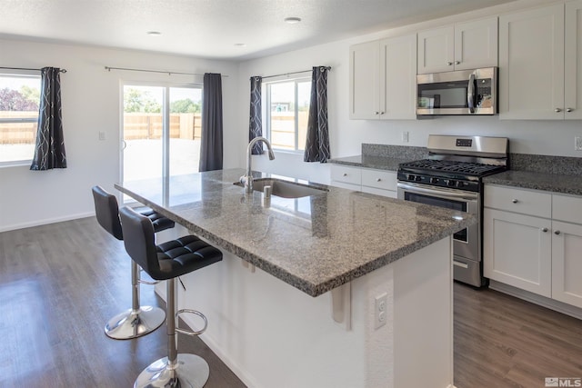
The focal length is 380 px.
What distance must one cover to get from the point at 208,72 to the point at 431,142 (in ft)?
13.1

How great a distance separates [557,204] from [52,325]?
3.55 metres

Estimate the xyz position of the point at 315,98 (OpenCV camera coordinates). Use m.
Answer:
(0.32, -1.26, 5.08)

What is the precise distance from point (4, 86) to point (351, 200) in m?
4.93

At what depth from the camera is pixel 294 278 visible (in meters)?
1.14

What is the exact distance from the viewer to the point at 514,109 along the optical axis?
309 cm

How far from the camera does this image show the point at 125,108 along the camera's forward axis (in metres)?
5.75

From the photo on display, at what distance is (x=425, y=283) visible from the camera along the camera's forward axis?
166 centimetres

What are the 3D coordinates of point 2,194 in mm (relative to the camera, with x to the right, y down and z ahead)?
(-3688, 12, 4906)

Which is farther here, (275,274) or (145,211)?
(145,211)

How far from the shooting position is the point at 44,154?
16.1ft

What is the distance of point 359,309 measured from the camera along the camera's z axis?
4.26ft

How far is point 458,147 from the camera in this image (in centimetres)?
370

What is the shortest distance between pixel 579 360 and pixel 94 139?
5.80 m

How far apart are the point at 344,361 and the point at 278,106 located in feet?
17.0

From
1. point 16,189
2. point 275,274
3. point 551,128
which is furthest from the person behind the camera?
point 16,189

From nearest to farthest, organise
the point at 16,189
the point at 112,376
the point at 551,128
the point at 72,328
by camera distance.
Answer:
the point at 112,376 → the point at 72,328 → the point at 551,128 → the point at 16,189

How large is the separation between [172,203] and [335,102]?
3360 mm

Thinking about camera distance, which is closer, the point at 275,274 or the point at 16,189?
the point at 275,274

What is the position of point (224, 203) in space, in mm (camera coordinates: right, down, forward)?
(-375, 51, 2154)

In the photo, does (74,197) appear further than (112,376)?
Yes

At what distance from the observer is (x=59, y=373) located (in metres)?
2.12

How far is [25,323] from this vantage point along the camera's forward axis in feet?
8.66
